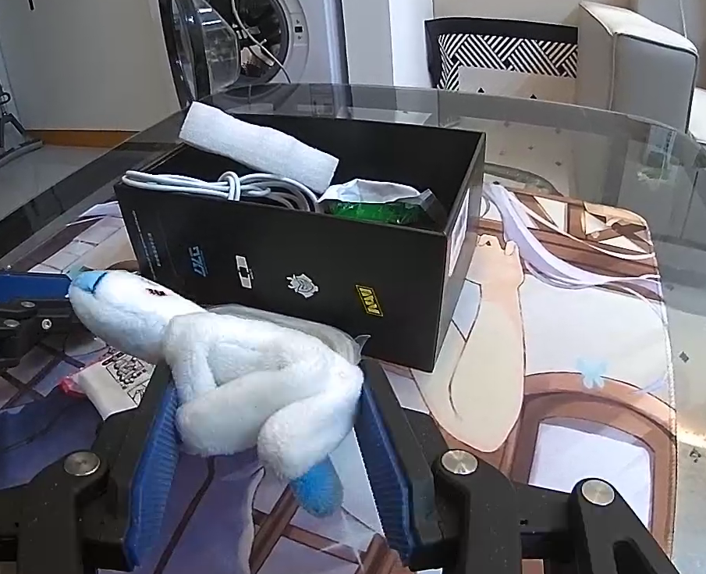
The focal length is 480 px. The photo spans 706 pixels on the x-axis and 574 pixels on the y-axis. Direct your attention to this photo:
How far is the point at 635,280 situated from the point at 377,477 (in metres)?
0.249

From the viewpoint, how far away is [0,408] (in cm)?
19.6

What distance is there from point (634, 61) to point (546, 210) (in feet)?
2.122

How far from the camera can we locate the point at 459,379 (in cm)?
21.7

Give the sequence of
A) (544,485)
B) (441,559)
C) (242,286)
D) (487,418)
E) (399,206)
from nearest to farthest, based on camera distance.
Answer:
(441,559) → (544,485) → (487,418) → (242,286) → (399,206)

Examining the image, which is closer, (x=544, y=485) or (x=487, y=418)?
(x=544, y=485)

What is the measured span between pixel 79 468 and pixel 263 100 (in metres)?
0.634

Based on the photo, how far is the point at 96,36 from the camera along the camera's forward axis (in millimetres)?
1448

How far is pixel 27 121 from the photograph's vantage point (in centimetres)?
188.4

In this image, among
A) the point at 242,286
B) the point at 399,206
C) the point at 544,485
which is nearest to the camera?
the point at 544,485

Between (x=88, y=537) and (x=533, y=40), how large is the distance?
1711 millimetres

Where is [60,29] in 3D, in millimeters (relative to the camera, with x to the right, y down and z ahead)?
(-1159, -1058, 1475)

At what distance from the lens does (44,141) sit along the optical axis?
6.335 feet

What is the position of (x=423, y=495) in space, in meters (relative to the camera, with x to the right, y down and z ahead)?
(0.013, 0.036, 0.077)

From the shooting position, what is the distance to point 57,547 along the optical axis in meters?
0.053

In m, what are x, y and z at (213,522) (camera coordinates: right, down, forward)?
(-0.049, 0.090, 0.161)

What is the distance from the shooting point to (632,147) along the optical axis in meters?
0.457

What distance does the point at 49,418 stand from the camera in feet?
0.640

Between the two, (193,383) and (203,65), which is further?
(203,65)

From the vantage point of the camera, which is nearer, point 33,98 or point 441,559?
point 441,559

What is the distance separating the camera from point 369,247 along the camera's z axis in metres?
0.192

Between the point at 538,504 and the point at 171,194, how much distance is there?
204mm

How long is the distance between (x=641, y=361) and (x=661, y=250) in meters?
0.124
